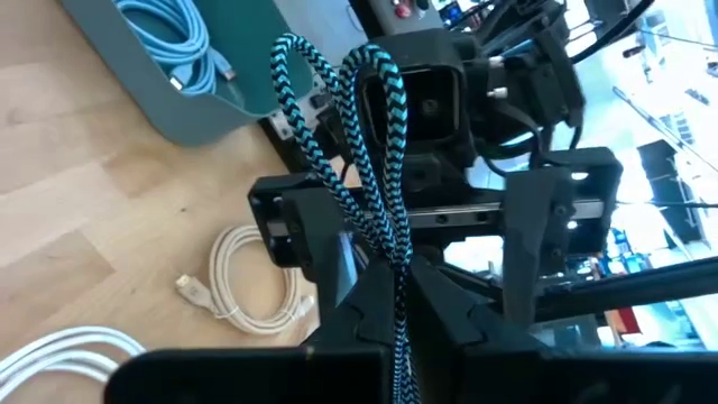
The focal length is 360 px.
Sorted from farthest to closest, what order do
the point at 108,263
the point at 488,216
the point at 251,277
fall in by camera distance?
1. the point at 251,277
2. the point at 108,263
3. the point at 488,216

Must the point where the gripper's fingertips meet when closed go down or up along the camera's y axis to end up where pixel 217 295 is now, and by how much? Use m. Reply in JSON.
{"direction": "down", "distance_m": 0.072}

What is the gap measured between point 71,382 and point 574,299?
1.846ft

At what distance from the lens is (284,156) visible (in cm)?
54.5

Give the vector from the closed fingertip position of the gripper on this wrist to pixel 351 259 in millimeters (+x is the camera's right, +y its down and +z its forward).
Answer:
(-14, 4, 45)

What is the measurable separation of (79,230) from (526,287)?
343 millimetres

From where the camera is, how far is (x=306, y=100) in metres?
0.61

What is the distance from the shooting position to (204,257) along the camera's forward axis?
0.39m

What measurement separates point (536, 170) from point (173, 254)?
34.1 centimetres

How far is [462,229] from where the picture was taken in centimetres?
18.9

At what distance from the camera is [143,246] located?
13.42 inches

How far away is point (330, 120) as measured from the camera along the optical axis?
0.54 meters

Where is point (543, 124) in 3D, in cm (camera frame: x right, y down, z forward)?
(11.6, -5.2, 23.1)

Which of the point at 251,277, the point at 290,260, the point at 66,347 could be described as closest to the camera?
the point at 290,260

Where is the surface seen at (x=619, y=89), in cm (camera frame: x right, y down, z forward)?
(301.7, -136.3, 420.0)

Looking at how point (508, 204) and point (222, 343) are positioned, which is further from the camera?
point (222, 343)

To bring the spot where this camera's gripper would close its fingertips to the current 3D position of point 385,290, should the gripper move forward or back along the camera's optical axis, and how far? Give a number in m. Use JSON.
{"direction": "back", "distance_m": 0.028}

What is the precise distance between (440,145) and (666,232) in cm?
532.2

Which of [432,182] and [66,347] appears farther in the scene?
[66,347]

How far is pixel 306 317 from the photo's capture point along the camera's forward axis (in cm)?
47.4

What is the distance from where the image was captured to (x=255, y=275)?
0.44 meters

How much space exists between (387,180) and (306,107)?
535 millimetres

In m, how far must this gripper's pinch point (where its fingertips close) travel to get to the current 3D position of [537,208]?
0.08

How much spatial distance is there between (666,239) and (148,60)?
5391 millimetres

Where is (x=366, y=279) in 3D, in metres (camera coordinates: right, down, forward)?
(0.001, 0.018, 0.088)

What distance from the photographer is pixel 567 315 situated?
20.02 inches
